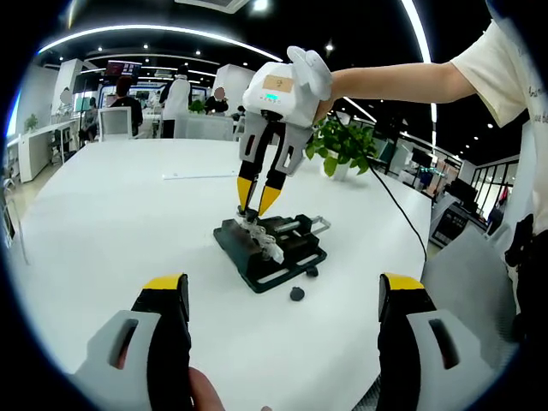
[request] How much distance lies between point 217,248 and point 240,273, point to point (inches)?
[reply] 2.3
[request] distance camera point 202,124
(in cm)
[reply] 122.5
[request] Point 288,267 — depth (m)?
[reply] 0.258
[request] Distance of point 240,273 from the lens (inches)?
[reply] 8.9
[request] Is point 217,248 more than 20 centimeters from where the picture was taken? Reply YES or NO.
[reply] YES.
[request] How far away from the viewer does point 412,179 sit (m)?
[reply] 3.849
